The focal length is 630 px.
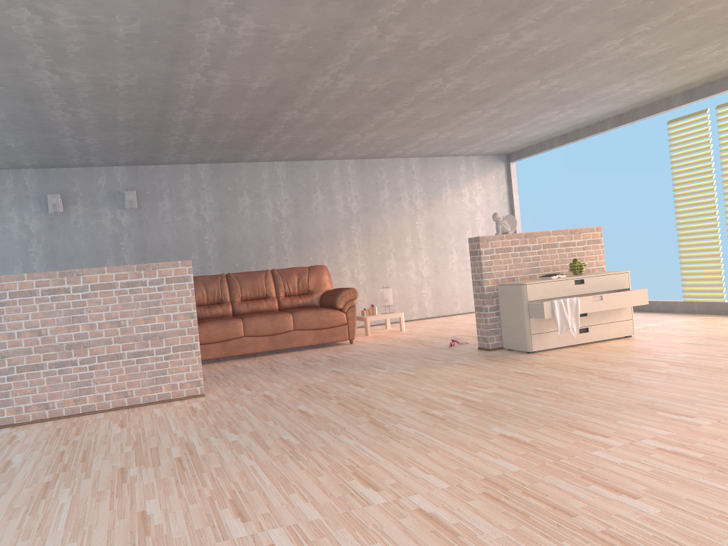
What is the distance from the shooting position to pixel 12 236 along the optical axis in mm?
7652

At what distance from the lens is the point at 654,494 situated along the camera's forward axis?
85.3 inches

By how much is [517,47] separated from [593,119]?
3.50 m

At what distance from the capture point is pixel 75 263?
7.89 meters

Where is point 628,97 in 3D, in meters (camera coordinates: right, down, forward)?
(2.91, -1.94, 6.96)

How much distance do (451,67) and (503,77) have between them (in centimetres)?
72

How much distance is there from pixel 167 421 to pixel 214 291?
11.5ft

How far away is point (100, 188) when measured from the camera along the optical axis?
8.02m

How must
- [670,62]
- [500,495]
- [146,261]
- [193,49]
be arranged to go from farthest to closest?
[146,261] → [670,62] → [193,49] → [500,495]

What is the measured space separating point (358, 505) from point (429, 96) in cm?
464

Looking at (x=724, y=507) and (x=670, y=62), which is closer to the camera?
(x=724, y=507)

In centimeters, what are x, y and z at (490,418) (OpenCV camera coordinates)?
(68, 78, 339)

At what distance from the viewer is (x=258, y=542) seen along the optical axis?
2.08m

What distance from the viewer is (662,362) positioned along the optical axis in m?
4.48

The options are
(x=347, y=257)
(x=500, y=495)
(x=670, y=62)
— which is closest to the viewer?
(x=500, y=495)

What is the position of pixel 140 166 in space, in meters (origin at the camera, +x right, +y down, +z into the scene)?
(-2.91, -1.38, 8.20)

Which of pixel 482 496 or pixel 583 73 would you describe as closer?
pixel 482 496

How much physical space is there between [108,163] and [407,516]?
698 centimetres

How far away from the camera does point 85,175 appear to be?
7.96 meters

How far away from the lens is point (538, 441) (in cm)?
289

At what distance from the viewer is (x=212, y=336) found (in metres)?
6.74

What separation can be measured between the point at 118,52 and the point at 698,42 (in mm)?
4557
